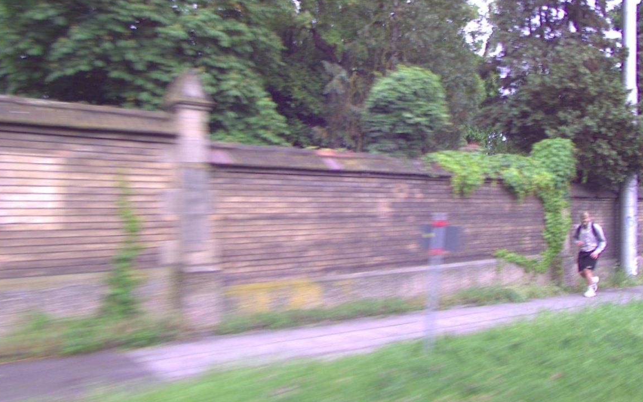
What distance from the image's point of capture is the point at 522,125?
13.9 meters

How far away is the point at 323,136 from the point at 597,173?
11.3m

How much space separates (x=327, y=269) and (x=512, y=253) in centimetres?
477

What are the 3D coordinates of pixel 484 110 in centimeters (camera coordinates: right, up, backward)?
(460, 244, -1563)

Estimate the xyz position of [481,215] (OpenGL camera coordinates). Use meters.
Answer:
(3.12, -0.27, -10.65)

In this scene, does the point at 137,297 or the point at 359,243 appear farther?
the point at 359,243

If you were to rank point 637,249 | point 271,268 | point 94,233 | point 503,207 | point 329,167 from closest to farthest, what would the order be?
point 94,233 → point 271,268 → point 329,167 → point 503,207 → point 637,249

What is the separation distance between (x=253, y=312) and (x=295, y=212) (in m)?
1.56

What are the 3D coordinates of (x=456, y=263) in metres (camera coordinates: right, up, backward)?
(2.51, -1.11, -10.16)

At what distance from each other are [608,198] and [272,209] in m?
9.99

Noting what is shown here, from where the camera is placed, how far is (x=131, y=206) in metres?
6.58

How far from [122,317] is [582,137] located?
431 inches

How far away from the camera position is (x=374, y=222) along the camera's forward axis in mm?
8966

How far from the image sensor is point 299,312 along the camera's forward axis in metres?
7.48

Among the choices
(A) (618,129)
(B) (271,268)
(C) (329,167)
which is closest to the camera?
(B) (271,268)

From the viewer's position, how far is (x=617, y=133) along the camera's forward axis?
12679 millimetres

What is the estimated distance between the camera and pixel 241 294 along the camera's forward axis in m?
7.39

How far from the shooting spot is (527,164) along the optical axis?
11.5m

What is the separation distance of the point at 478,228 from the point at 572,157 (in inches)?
131

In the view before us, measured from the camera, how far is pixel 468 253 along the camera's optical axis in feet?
34.3

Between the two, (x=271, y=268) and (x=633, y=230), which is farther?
(x=633, y=230)

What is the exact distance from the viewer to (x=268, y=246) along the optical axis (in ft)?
25.4
